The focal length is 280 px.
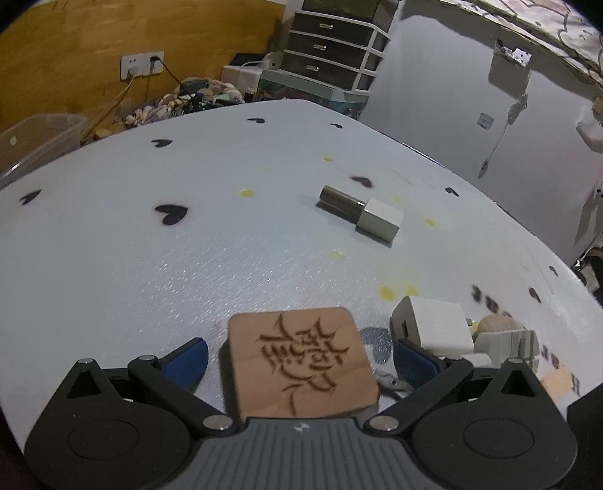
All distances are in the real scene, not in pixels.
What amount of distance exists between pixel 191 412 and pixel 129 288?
0.13 metres

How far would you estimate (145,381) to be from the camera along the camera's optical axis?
0.07m

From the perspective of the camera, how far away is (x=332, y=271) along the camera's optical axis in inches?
8.54

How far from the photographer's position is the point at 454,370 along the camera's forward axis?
0.08 m

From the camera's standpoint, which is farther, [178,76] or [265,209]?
[178,76]

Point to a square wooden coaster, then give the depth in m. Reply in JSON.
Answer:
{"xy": [300, 364], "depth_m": 0.140}

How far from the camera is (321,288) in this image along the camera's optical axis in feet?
0.67

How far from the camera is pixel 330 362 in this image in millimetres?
142

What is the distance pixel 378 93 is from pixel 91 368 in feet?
4.01

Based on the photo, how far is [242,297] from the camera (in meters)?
0.18

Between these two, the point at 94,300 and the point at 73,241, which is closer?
the point at 94,300

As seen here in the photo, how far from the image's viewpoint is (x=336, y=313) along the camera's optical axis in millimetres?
165

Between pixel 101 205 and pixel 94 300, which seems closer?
pixel 94 300

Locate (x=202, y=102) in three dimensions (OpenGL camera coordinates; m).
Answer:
(-0.304, 0.534, -0.713)

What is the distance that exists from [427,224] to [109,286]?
32.5 centimetres

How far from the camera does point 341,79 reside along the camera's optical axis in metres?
0.80

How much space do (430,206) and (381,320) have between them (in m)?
0.23

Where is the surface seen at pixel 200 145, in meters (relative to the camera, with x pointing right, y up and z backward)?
(-0.125, 0.163, -0.311)

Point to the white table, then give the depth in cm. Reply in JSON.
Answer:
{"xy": [151, 264], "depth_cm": 17.8}

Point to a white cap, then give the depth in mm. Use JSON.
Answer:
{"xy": [380, 220], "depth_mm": 252}

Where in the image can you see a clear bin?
(34, 140)
